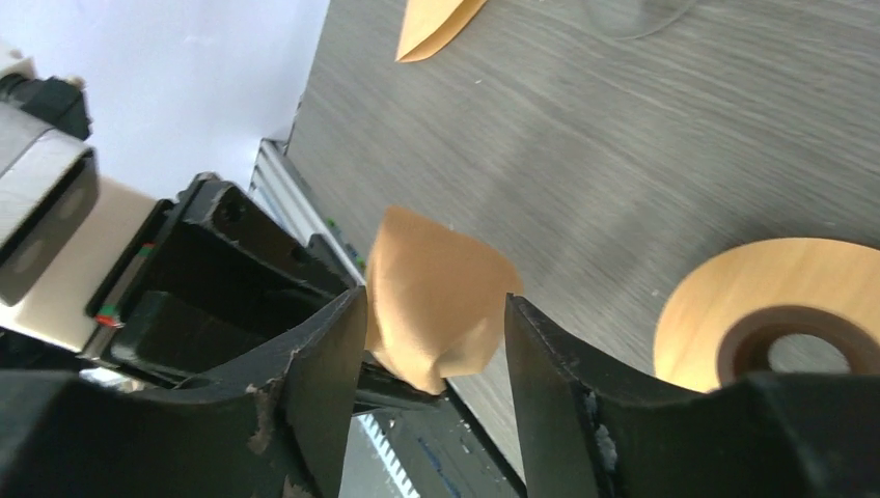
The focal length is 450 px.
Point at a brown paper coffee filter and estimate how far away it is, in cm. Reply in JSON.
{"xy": [441, 279], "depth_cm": 17.2}
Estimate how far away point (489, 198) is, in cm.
34.5
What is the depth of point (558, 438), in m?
0.078
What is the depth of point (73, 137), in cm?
12.0
